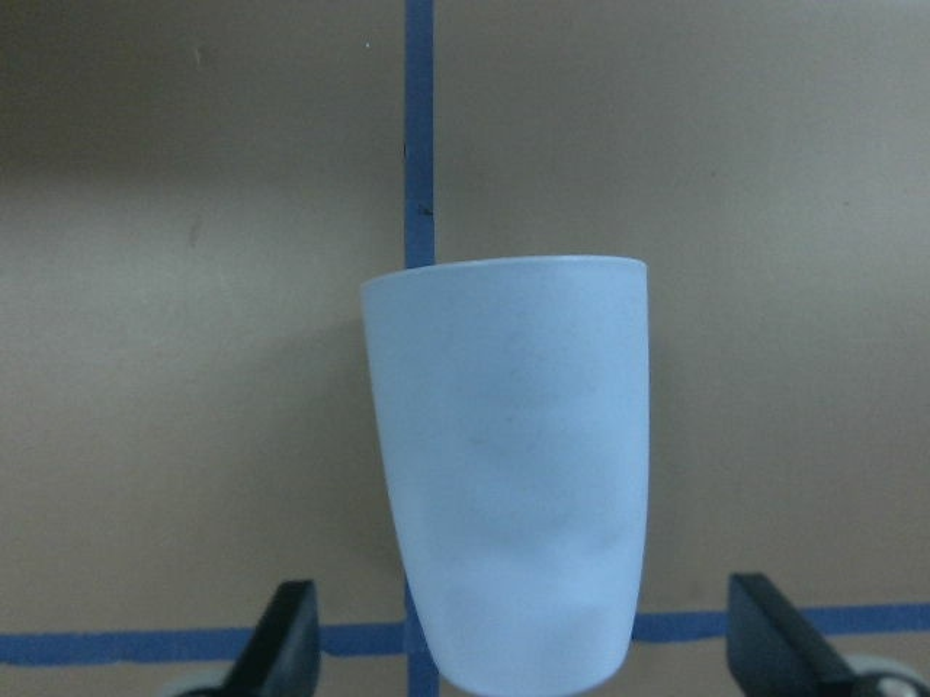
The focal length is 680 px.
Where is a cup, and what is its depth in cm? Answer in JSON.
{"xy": [509, 363], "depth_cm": 15.5}
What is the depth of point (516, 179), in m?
0.235
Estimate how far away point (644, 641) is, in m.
0.224
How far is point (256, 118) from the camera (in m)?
0.227
